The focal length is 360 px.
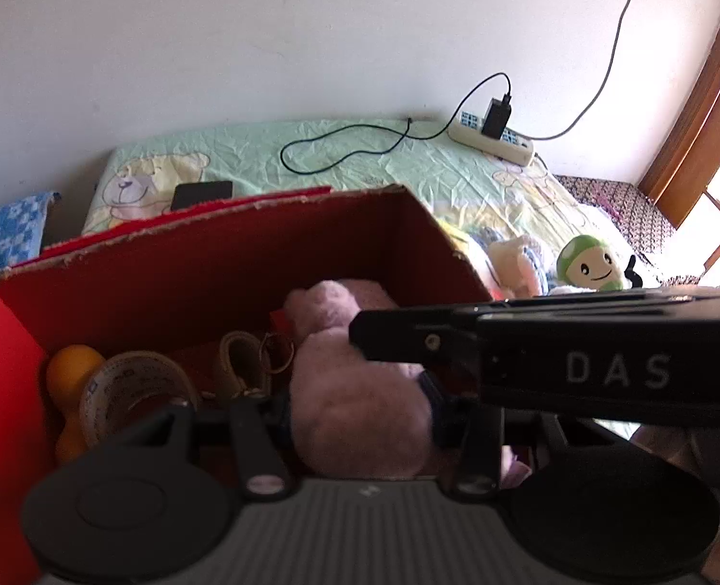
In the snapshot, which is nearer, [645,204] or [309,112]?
[309,112]

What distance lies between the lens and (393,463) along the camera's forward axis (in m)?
0.11

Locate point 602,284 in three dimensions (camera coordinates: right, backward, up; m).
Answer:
(0.265, -0.325, 0.009)

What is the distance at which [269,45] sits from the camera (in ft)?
1.40

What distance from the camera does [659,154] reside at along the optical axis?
0.98 meters

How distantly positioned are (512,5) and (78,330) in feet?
2.54

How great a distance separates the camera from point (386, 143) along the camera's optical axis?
53.4 centimetres

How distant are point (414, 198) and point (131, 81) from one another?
47.7 centimetres

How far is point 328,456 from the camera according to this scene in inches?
4.32

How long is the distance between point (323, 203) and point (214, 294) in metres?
0.09

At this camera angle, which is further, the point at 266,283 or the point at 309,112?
the point at 309,112

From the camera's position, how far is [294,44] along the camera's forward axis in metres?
0.44

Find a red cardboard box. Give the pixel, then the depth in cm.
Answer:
[208, 261], 20.4 cm

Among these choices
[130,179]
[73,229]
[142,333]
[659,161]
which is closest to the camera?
[142,333]

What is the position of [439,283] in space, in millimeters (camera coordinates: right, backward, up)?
(48, -214, 5)

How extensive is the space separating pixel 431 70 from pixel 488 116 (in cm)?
13.6

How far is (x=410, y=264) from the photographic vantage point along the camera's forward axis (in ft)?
0.78

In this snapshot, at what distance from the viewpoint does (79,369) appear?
0.579ft
